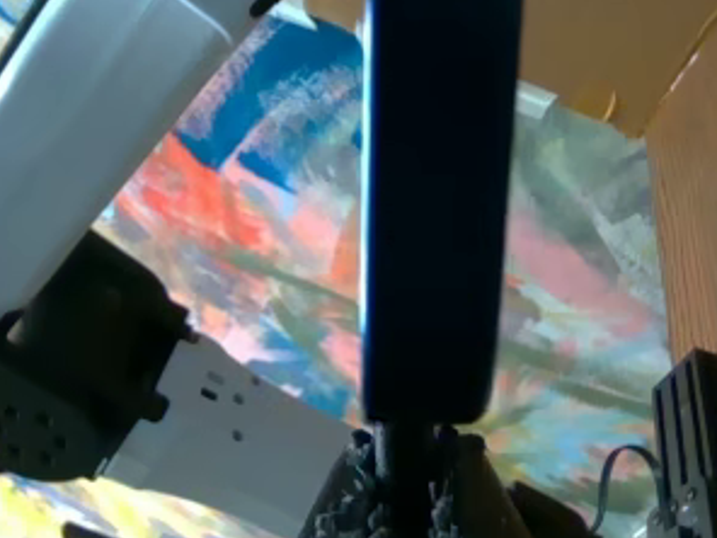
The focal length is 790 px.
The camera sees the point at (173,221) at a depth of 45.6 in.
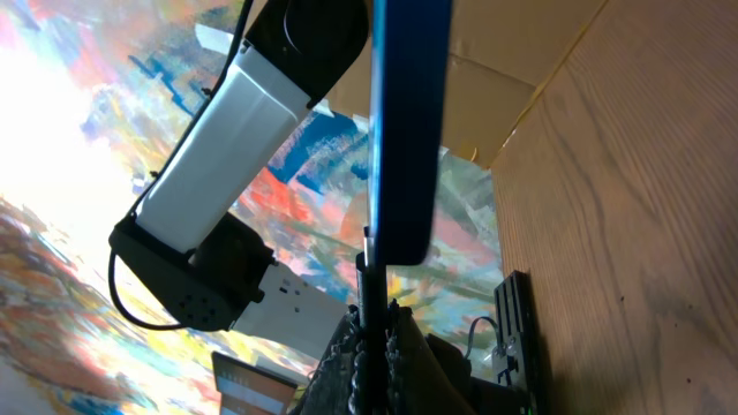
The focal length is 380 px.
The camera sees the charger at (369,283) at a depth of 3.2 in.
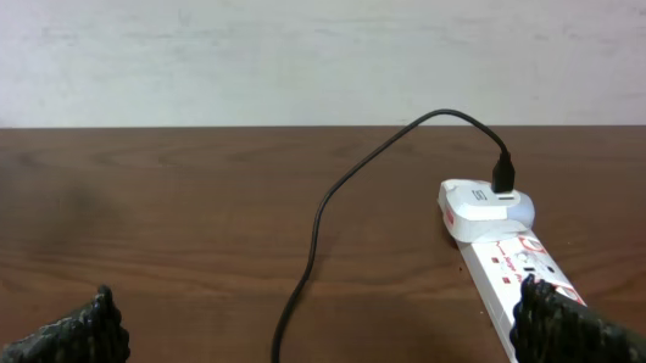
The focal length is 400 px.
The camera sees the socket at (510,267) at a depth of 11.8 in.
